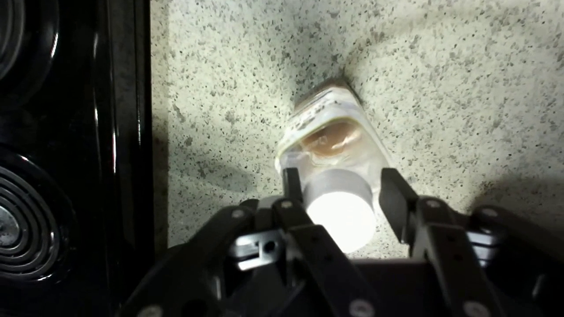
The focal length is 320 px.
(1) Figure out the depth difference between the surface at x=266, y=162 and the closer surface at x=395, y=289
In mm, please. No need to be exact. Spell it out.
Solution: Two hundred seventy-six millimetres
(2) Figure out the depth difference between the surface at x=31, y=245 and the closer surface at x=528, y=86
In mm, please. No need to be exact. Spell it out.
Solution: Fifty-one millimetres
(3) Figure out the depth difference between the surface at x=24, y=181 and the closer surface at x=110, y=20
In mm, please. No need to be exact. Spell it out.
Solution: Fifty millimetres
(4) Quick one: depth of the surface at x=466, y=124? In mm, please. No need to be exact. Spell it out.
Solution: Three hundred twenty-four millimetres
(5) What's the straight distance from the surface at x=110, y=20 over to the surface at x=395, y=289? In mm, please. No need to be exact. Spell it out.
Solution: Three hundred eight millimetres
